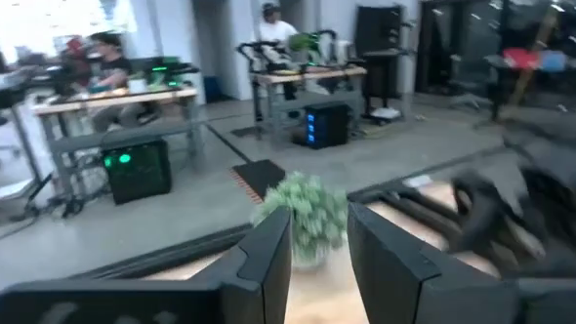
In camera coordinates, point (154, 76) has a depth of 249 cm.
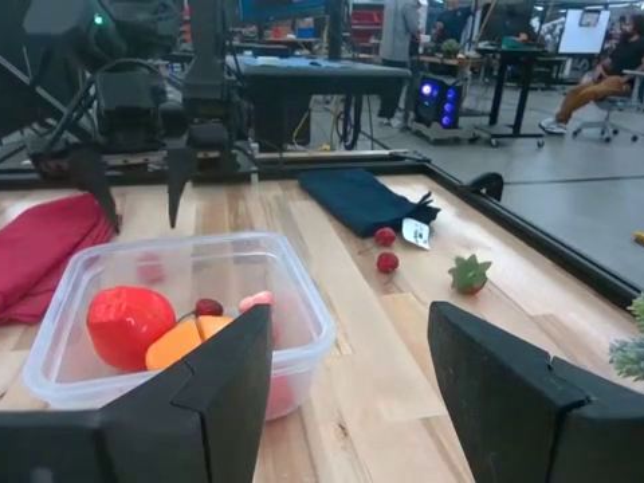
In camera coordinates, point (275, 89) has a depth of 115 cm.
